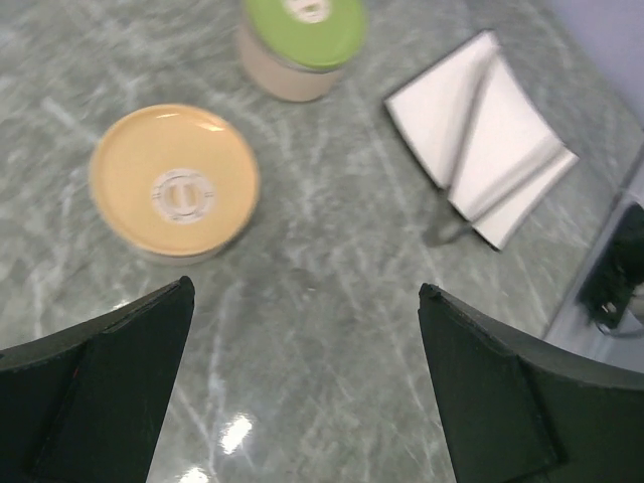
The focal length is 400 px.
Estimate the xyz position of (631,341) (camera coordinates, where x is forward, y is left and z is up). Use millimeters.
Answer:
(534, -426, -134)

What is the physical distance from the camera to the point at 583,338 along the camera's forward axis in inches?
19.81

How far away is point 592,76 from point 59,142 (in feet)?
2.391

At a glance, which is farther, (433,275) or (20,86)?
(433,275)

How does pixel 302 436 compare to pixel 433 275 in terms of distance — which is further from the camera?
pixel 433 275

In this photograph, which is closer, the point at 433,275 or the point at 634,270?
the point at 433,275

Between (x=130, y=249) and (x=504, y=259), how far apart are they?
1.360 feet

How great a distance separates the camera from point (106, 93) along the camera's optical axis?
349 millimetres

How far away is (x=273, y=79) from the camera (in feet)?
1.239

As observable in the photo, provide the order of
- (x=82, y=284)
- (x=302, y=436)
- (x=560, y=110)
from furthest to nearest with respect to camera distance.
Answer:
(x=560, y=110)
(x=302, y=436)
(x=82, y=284)

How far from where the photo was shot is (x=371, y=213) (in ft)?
1.391

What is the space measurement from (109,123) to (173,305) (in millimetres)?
286

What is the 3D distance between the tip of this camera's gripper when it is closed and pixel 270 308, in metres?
0.226

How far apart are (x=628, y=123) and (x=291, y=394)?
67.2 centimetres

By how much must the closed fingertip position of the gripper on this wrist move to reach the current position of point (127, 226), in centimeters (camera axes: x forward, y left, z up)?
(12.0, 12.7, 2.9)

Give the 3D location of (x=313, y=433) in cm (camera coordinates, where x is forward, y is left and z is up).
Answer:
(36.1, 0.7, -17.4)

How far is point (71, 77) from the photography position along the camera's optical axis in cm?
34.1

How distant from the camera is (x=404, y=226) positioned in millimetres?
436

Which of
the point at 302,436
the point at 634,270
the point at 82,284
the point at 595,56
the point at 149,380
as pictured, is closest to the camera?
the point at 149,380

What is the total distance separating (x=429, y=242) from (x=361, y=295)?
105mm

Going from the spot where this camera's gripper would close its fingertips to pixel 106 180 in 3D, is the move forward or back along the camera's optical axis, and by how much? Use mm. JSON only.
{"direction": "forward", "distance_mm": 120}

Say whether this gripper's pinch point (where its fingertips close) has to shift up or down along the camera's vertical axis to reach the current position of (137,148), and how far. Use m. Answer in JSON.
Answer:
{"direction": "up", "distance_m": 0.086}

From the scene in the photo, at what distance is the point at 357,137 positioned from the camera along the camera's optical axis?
435 mm

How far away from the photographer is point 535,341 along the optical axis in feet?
0.301

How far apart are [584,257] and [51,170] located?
62.4 cm

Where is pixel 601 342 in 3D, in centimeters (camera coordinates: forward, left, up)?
(51.3, -37.0, -13.0)

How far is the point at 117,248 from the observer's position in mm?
330
